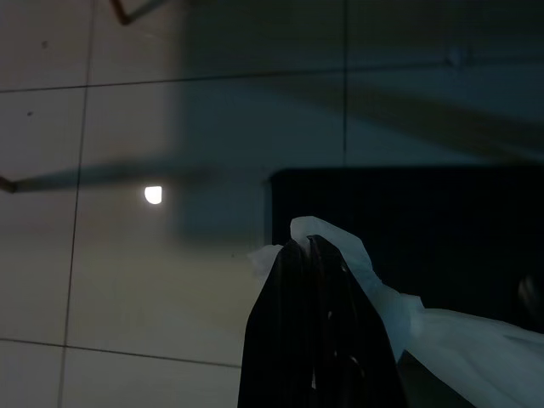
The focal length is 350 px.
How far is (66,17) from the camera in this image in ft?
2.63

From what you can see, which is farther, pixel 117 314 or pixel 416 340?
pixel 117 314

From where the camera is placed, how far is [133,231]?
0.72m

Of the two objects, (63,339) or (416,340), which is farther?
(63,339)

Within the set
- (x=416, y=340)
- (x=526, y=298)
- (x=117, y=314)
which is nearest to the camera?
(x=416, y=340)

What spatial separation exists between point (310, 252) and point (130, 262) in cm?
69.7

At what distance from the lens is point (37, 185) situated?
0.78 metres

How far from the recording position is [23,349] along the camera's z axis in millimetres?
740

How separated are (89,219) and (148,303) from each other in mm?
231

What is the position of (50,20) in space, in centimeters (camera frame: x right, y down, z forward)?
(-54.8, -44.2, 81.2)

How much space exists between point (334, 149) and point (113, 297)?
1.787ft

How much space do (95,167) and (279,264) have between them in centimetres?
78.6

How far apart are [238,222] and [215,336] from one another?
0.729 feet

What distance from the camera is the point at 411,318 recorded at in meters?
0.11

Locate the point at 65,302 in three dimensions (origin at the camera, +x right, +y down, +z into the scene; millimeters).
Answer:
(-461, 212, 730)

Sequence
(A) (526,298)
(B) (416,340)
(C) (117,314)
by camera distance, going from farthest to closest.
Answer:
(C) (117,314)
(A) (526,298)
(B) (416,340)

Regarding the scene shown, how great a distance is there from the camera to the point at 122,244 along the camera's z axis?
2.356ft

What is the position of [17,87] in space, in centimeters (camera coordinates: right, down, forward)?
(-63.3, -28.2, 81.8)

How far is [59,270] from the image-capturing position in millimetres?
741

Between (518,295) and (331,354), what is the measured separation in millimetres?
641

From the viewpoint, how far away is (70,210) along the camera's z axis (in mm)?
754

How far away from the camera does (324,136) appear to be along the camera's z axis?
0.66 meters

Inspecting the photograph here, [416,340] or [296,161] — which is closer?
[416,340]
